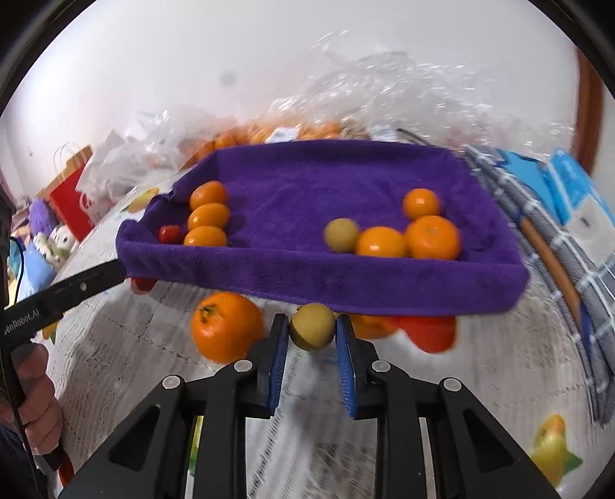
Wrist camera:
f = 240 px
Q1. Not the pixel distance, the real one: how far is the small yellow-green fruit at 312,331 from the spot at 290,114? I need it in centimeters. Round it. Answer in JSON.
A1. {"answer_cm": 39}

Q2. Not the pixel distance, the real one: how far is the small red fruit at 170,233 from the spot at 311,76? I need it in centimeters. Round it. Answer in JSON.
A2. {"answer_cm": 37}

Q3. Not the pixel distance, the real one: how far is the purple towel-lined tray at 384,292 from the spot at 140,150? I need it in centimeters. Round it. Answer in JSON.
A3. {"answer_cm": 41}

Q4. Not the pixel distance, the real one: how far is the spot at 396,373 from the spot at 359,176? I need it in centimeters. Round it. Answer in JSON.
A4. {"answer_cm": 23}

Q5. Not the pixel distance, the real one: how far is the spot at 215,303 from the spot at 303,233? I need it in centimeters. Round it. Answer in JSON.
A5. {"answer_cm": 10}

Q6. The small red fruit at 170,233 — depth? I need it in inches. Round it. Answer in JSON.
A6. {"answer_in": 8}

